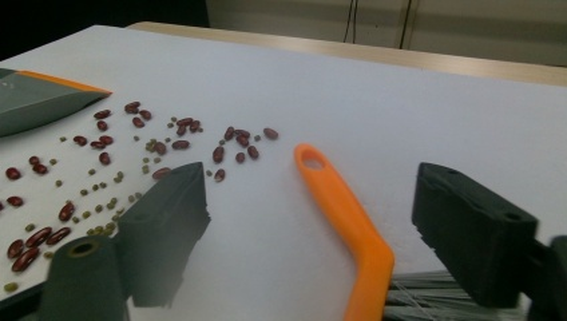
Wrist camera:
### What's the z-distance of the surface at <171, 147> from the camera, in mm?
The surface at <171, 147> sits about 257 millimetres away.

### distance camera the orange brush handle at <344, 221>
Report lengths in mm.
About 175 millimetres from the camera.

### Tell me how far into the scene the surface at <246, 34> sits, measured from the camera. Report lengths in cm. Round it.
52 centimetres or so.

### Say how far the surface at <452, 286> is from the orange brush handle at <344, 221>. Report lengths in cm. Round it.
That's roughly 6 centimetres.

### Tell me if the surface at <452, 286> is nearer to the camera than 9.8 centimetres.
no

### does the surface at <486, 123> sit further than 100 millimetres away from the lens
yes

